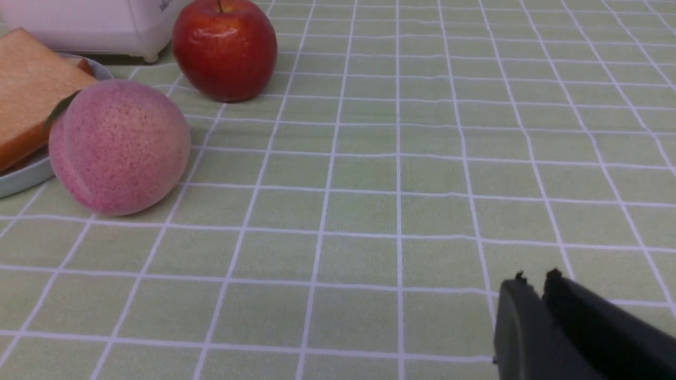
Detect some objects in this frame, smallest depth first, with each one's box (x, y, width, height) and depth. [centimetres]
1. pink peach: [49, 80, 142, 136], 26.2 cm
2. gray plate: [0, 53, 114, 145], 31.7 cm
3. bread slice: [0, 28, 97, 145], 34.5 cm
4. red apple: [172, 0, 106, 102], 35.3 cm
5. bread slice: [0, 57, 95, 118], 39.0 cm
6. white plastic appliance: [0, 0, 191, 63], 40.5 cm

